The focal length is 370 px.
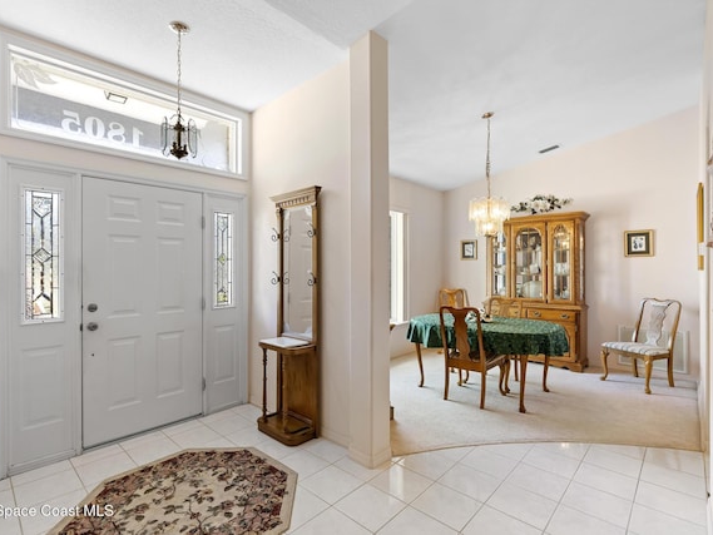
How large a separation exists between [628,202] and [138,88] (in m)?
5.63

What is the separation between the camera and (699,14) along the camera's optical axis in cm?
274

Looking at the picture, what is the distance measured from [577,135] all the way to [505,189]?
4.06 ft

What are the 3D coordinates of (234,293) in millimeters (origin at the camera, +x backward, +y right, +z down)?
(-3547, -1176, 254)

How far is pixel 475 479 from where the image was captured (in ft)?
7.85

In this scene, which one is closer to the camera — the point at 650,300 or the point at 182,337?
the point at 182,337

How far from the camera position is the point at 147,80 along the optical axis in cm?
300

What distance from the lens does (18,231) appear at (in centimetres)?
238

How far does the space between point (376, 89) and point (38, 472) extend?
11.2ft

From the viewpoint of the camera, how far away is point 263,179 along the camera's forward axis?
3.53 meters

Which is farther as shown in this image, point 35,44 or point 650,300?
point 650,300

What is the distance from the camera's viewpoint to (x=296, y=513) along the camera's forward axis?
6.70ft

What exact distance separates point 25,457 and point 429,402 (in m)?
3.19

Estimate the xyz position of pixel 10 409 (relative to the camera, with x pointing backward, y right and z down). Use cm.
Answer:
(-234, -225, 92)

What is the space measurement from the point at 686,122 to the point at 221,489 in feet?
20.0

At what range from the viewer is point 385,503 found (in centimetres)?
214

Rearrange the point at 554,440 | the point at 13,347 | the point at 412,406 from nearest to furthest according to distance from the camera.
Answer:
the point at 13,347
the point at 554,440
the point at 412,406

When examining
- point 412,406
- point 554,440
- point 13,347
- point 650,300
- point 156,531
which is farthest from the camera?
point 650,300

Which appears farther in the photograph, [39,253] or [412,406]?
[412,406]

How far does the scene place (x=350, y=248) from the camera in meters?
2.74

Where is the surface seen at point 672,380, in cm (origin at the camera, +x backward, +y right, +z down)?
(-424, 350, 125)

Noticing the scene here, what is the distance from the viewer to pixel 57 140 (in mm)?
2539

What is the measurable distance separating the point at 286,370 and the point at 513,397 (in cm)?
237
